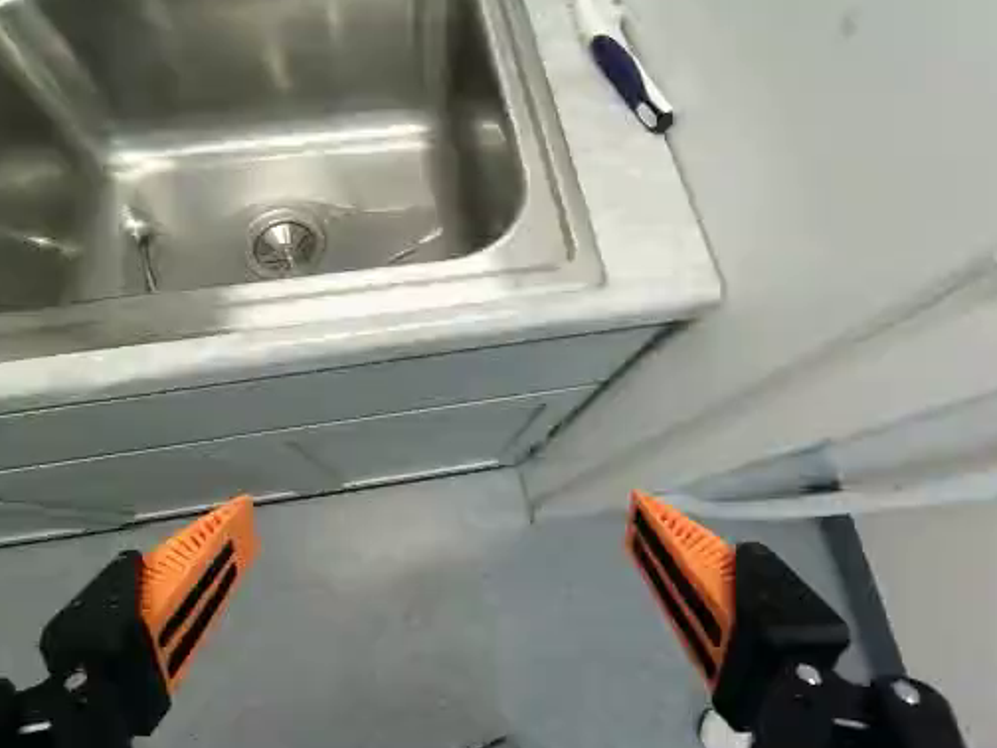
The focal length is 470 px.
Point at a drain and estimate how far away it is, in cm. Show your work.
Position in the image: (285, 234)
Opposite edges: (250, 240), (325, 240)
Apparent size = 325 - 250 = 75 px
True size ~ 10.3 cm
Depth = focal length * true size / apparent size = 470 * 10.3 / 75 = 64.5 cm
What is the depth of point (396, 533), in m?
1.167
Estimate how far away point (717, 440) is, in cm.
43.0
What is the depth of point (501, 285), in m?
0.396
